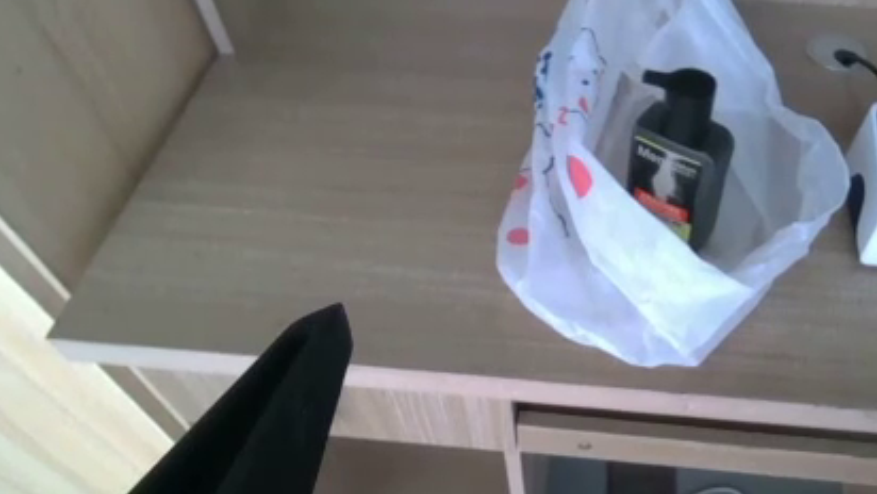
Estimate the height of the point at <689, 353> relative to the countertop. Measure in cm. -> Its height is 2.8 centimeters.
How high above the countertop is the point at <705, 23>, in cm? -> Its height is 6.8 centimeters.
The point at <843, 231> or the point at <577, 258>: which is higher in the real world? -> It's the point at <577, 258>.
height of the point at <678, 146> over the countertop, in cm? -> It's 9.7 centimeters up.
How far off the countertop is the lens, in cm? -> The camera is at 39.2 centimeters.
